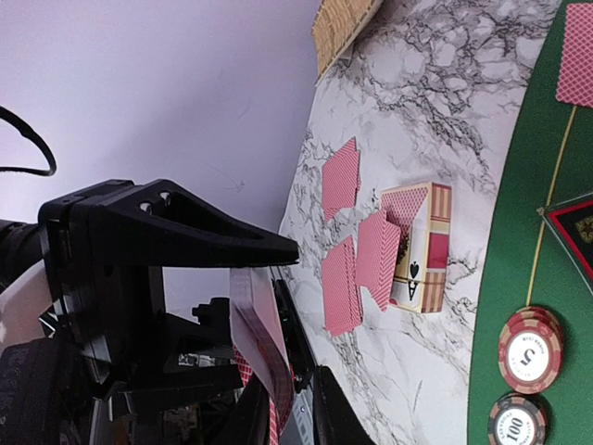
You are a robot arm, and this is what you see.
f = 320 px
Prompt: I want the depth gap: how far behind the spot at pixel (x=538, y=390) is the spot at pixel (x=306, y=104)? A rough figure will do. Don't use digits.
Response: Four hundred twenty-six millimetres.

Prompt: At what distance from the camera does the spot at pixel (x=536, y=199) appear? A rough figure will do. Don't use digits.
Response: One hundred thirty-eight millimetres.

Prompt: depth from camera for the spot at pixel (x=136, y=146)
A rough figure will do. Don't use digits.
Response: Five hundred one millimetres.

Prompt: which one is more distant the spot at pixel (x=530, y=190) or the spot at pixel (x=358, y=399)
Response: The spot at pixel (x=358, y=399).

Prompt: I'm checking: the spot at pixel (x=394, y=108) further than 600 millimetres from the camera?
Response: Nope.

Prompt: Give the 3D distance separating the spot at pixel (x=136, y=146) and the spot at pixel (x=358, y=399). A rough figure will do. Don't use digits.
Response: Five hundred three millimetres.

